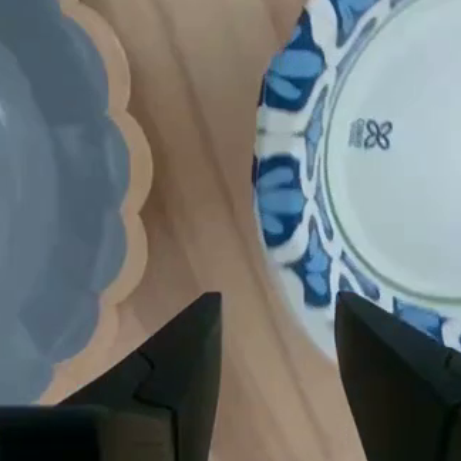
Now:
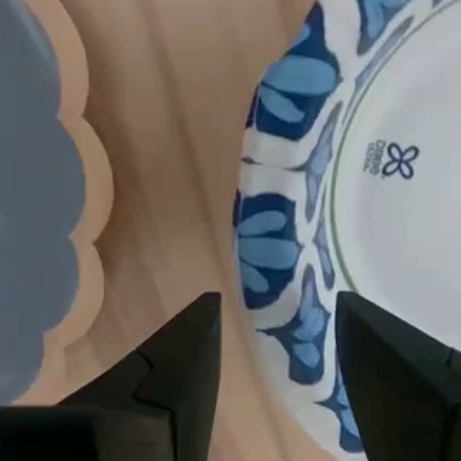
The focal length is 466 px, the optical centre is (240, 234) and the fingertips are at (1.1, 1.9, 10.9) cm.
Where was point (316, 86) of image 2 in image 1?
[308, 71]
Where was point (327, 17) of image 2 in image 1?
[313, 19]
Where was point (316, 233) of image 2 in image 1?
[316, 193]
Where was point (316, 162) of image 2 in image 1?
[312, 133]
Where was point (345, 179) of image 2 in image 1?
[334, 153]
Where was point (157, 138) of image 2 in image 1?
[180, 130]
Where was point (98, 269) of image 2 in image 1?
[142, 234]
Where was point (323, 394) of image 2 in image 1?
[331, 316]
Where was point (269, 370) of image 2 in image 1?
[287, 295]
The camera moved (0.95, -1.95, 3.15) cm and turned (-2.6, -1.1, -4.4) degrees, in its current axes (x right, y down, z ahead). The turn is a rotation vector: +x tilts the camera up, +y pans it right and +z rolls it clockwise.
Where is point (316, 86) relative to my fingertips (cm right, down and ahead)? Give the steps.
Match in image 1: (308, 71)
Lens distortion: small
Corrected for the turn = (308, 71) rotated by (2.6, 1.1, 4.4) degrees = (332, 53)
Disparity in y = 53 - 86 = -33 px
Pixels from centre = 53 - 234 = -181 px
Depth = (focal length * move down - pixels from centre * move ahead) / disparity = (466 * (-1.95) - (-181) * 3.15) / (-33) = (-908.7 - (-570.15)) / (-33) = -338.55 / (-33) = 10.3 cm
Right of the camera = (x - centre x) * depth / focal length = (316 - 240) * 10.3 / 466 = 1.7 cm
Down from the camera = (y - centre y) * depth / focal length = (86 - 234) * 10.3 / 466 = -3.3 cm
From the fingertips = (right, down, depth) - fingertips = (1.7, -3.3, 10.3) - (1.1, 1.9, 10.9) = (0.6, -5.2, -0.6) cm
Is that point where the fingertips would close? no
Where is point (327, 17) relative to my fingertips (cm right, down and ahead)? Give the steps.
Match in image 1: (313, 19)
Lens distortion: small
Corrected for the turn = (313, 19) rotated by (2.6, 1.1, 4.4) degrees = (341, -1)
Disparity in y = -1 - 17 = -18 px
Pixels from centre = -1 - 234 = -235 px
Depth = (focal length * move down - pixels from centre * move ahead) / disparity = (466 * (-1.95) - (-235) * 3.15) / (-18) = (-908.7 - (-740.25)) / (-18) = -168.45 / (-18) = 9.4 cm
Right of the camera = (x - centre x) * depth / focal length = (327 - 240) * 9.4 / 466 = 1.8 cm
Down from the camera = (y - centre y) * depth / focal length = (17 - 234) * 9.4 / 466 = -4.4 cm
From the fingertips = (right, down, depth) - fingertips = (1.8, -4.4, 9.4) - (1.1, 1.9, 10.9) = (0.7, -6.3, -1.5) cm
Is that point where the fingertips would close? no
